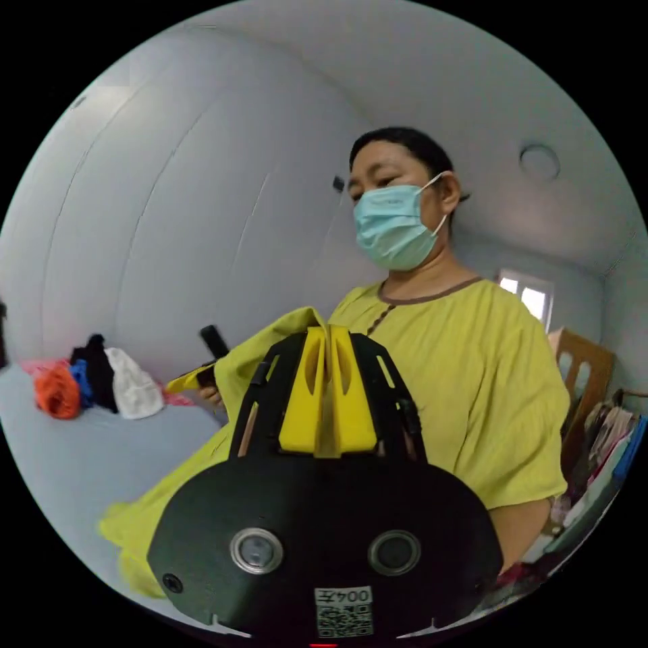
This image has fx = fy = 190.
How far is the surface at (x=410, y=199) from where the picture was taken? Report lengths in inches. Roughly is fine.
10 inches from the camera.
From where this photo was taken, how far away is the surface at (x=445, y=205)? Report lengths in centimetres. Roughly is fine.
28 centimetres.
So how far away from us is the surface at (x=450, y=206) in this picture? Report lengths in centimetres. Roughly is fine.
Around 28 centimetres.
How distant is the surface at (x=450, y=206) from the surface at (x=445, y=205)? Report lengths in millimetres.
My estimate is 10 millimetres.
